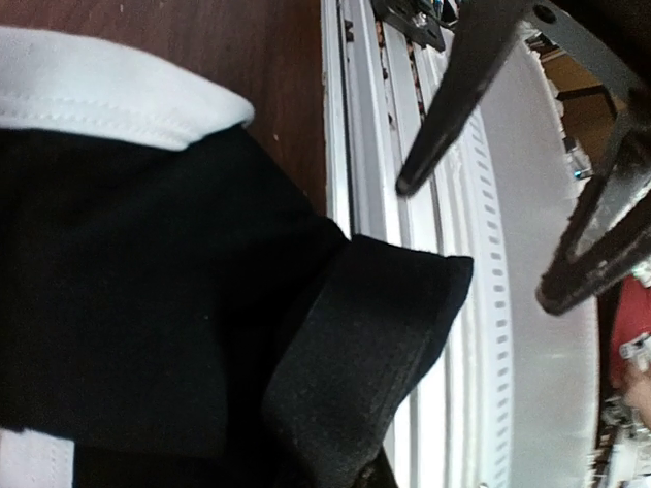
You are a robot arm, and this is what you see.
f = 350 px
depth of pixel column 526, row 351
~23.4cm.

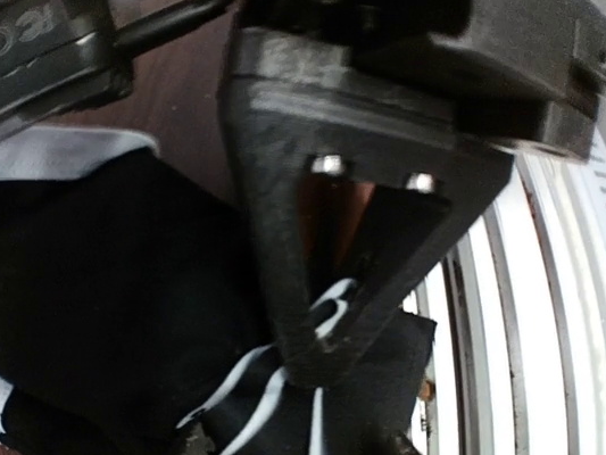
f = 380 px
depth of pixel column 1, row 195
~12.4cm.

